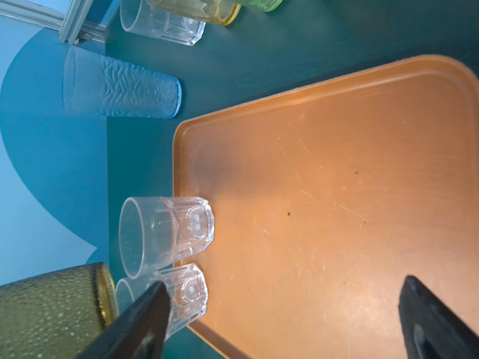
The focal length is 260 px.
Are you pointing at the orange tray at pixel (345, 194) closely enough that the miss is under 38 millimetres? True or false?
False.
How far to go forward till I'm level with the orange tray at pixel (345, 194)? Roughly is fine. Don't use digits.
One hundred eleven millimetres.
